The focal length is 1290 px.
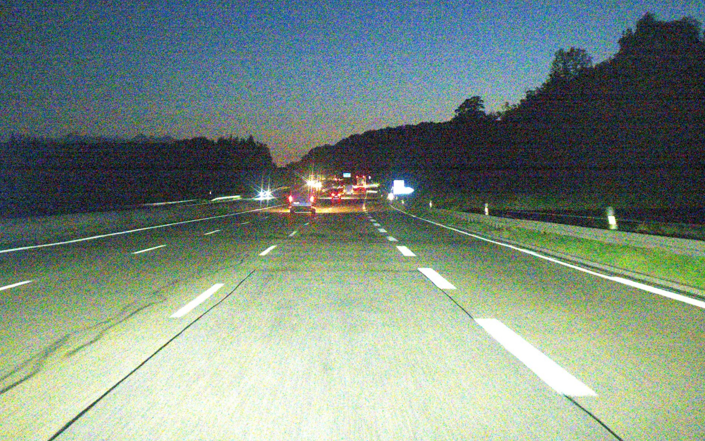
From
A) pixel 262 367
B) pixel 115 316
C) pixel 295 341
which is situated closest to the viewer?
pixel 262 367

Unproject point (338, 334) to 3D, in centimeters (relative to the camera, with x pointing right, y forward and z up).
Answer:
(-16, 1470, -129)

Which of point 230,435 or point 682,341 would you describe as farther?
point 682,341

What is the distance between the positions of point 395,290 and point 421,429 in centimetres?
1307

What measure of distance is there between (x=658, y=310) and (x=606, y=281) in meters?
6.14

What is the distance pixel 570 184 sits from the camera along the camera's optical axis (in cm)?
7205

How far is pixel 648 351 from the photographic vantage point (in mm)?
13473

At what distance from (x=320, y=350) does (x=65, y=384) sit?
3237mm

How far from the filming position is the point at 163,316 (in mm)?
16890

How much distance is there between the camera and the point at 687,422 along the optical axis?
9.20 meters

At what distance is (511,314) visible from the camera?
689 inches

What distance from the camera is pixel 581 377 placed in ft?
37.4

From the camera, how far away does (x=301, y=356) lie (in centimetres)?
1270

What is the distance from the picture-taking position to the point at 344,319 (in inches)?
655

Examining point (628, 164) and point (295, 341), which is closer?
point (295, 341)

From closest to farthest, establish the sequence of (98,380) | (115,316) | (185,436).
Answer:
1. (185,436)
2. (98,380)
3. (115,316)

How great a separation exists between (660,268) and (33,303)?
1254 centimetres

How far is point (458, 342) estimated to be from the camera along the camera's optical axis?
1397cm

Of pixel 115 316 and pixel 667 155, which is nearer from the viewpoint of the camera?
pixel 115 316

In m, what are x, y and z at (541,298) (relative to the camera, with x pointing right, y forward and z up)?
(2.95, 20.09, -1.21)

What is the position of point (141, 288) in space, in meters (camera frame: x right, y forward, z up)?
(-3.61, 22.01, -1.15)

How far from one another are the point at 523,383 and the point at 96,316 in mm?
7645

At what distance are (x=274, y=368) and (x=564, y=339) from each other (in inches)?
160
